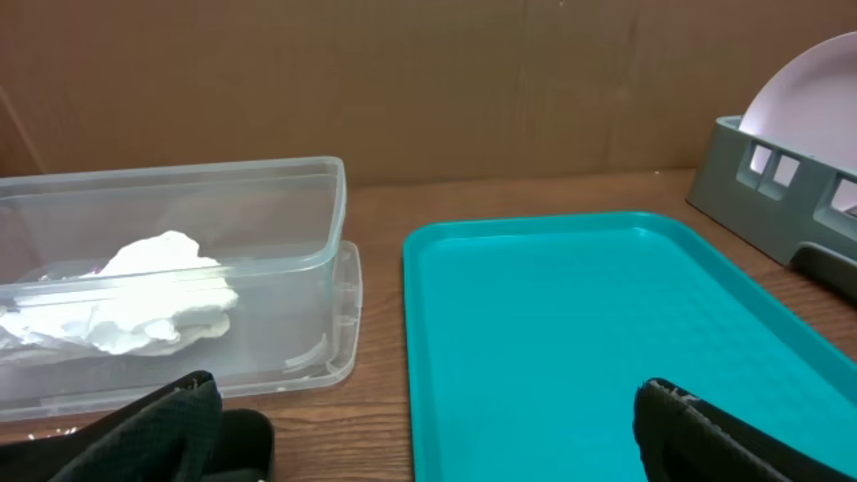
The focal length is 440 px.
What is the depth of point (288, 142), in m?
0.575
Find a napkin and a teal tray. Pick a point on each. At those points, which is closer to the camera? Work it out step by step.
Napkin: at (127, 295), depth: about 25.9 cm
Teal tray: at (603, 335), depth: about 34.6 cm
Compare the depths: 25.9 < 34.6
Closer: napkin
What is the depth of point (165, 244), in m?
0.404
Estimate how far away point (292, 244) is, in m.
0.455
